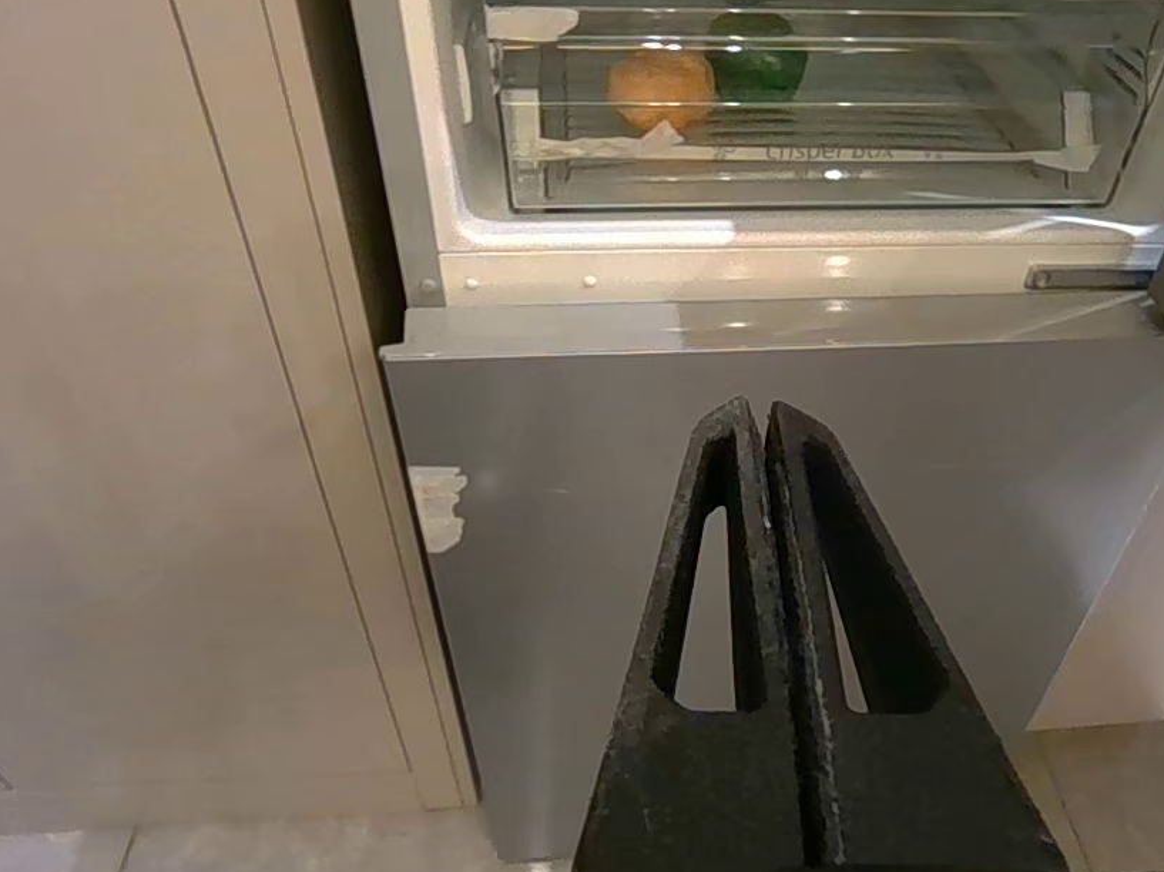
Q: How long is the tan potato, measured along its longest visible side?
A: 7 cm.
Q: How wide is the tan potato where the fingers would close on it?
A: 5 cm.
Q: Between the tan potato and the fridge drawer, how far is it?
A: 13 cm.
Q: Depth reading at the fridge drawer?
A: 67 cm.
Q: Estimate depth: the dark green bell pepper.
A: 62 cm.
